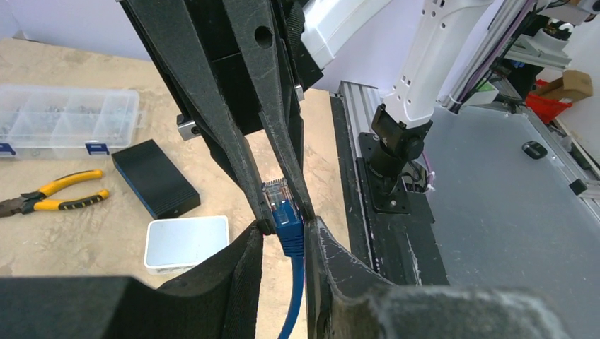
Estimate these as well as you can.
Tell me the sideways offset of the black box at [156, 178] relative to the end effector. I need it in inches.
left 8.3 inches

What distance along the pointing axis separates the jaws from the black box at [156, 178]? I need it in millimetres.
211 millimetres

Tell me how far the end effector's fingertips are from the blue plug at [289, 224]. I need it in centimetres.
1.8 centimetres

